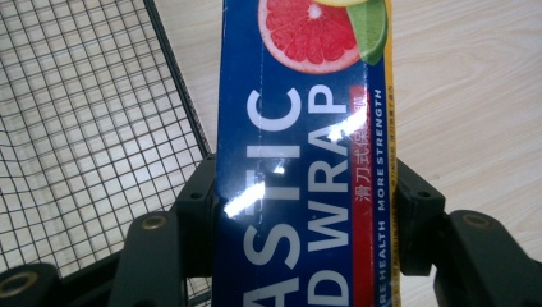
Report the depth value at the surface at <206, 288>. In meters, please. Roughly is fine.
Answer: 0.23
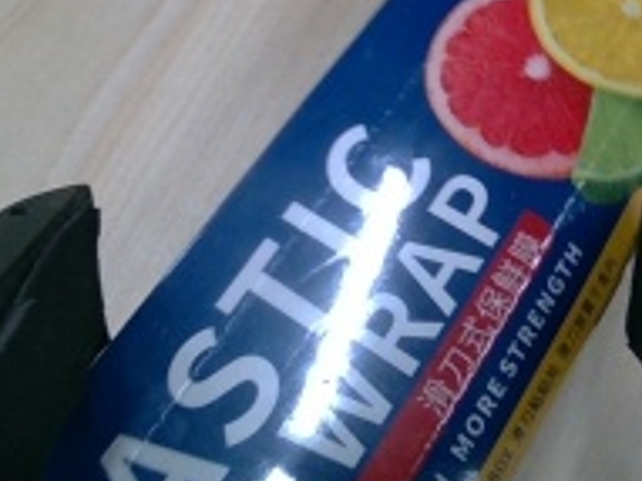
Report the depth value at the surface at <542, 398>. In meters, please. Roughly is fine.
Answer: 0.08
